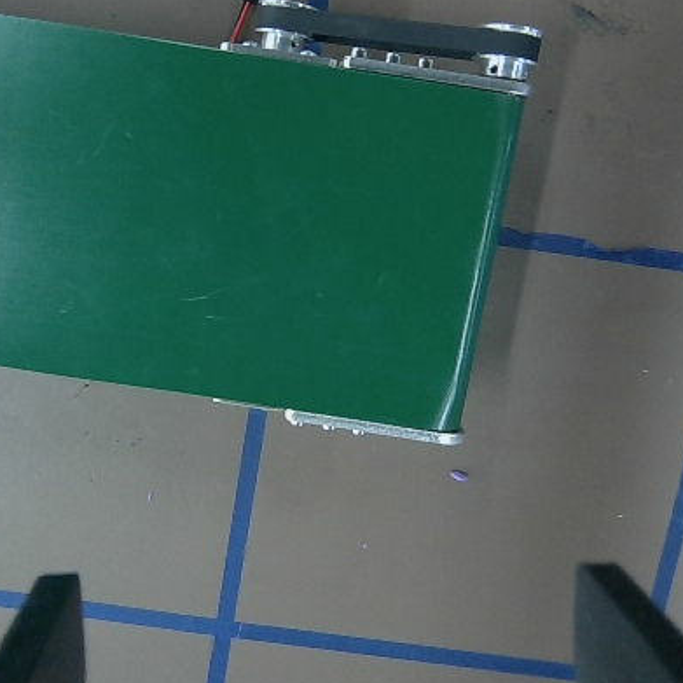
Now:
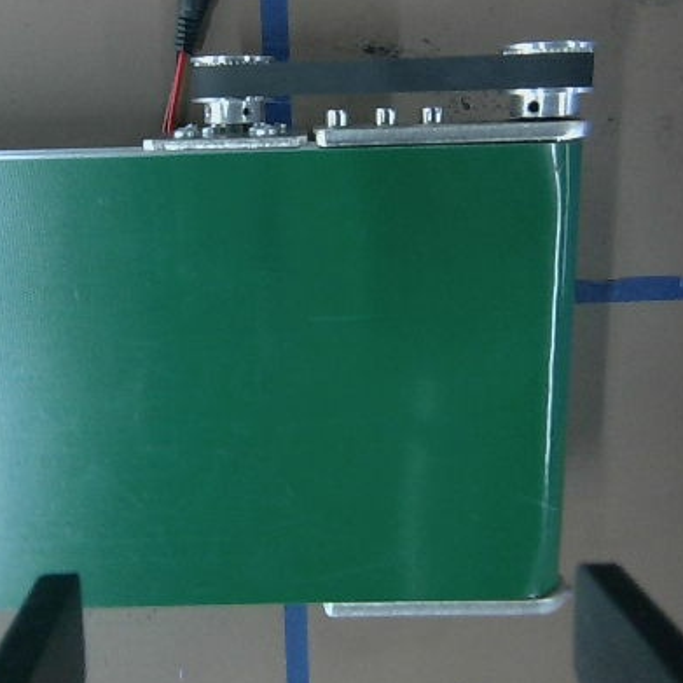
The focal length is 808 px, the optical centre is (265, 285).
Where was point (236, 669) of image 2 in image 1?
[194, 503]
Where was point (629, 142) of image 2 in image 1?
[561, 130]
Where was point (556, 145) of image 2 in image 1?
[506, 97]
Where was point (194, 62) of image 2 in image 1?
[262, 2]
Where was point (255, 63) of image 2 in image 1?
[306, 9]
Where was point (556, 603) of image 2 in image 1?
[455, 440]
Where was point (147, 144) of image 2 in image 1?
[223, 45]
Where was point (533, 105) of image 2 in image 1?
[494, 68]
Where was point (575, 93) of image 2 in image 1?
[525, 63]
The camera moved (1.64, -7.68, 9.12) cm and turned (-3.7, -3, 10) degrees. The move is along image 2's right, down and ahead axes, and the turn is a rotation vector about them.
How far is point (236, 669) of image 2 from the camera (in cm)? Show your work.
Same point in image 1: (194, 503)
Lens distortion: small
With the camera's turn undone = (194, 503) rotated by (3.7, 3, -10) degrees = (271, 453)
Shift in y = 453 - 669 = -216 px
Pixels from centre = 453 - 285 = 168 px
Depth = (focal length * move down - pixels from centre * move ahead) / shift = (808 * (-7.68) - 168 * 9.12) / (-216) = (-6205.44 - 1532.16) / (-216) = -7737.6 / (-216) = 35.8 cm
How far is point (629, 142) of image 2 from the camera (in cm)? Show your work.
Same point in image 1: (561, 130)
Lens distortion: small
With the camera's turn undone = (561, 130) rotated by (3.7, 3, -10) degrees = (578, 17)
Shift in y = 17 - 142 = -125 px
Pixels from centre = 17 - 285 = -268 px
Depth = (focal length * move down - pixels from centre * move ahead) / shift = (808 * (-7.68) - (-268) * 9.12) / (-125) = (-6205.44 - (-2444.16)) / (-125) = -3761.28 / (-125) = 30.1 cm
